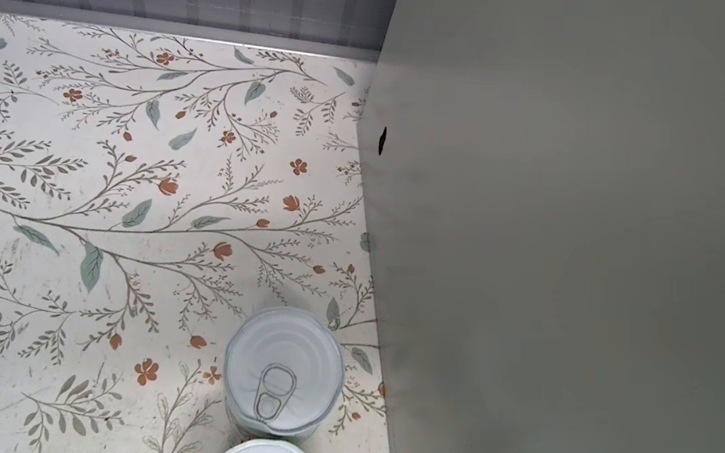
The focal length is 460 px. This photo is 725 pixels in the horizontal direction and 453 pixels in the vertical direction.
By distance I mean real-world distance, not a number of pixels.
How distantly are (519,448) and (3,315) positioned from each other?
338mm

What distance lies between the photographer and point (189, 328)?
0.326 metres

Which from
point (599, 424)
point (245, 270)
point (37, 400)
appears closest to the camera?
point (599, 424)

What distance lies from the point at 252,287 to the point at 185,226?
75mm

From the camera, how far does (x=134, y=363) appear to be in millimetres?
304

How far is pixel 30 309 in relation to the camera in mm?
305

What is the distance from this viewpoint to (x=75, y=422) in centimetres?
27.6

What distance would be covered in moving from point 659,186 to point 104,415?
0.321 metres

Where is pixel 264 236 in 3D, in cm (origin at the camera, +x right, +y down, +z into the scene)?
(-8.4, 0.9, 38.2)

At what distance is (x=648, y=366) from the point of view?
0.127m

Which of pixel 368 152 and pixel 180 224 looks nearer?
pixel 180 224

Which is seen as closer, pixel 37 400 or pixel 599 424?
pixel 599 424

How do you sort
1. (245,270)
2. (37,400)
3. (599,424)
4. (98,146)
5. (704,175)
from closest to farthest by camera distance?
(704,175) → (599,424) → (37,400) → (245,270) → (98,146)

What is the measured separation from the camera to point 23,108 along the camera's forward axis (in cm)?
38.8

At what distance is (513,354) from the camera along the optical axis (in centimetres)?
18.7

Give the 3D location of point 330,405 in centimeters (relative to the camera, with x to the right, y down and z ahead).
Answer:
(-2.0, 10.1, 26.6)

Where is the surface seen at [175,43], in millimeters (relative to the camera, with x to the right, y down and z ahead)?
(-192, -172, 469)

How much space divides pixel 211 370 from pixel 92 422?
0.269 ft

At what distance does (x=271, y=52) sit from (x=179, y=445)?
0.374 meters

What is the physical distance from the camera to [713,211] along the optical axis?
0.377ft

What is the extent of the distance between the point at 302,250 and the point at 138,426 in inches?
6.87

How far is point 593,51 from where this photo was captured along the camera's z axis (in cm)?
15.8

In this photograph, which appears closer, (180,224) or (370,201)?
(180,224)
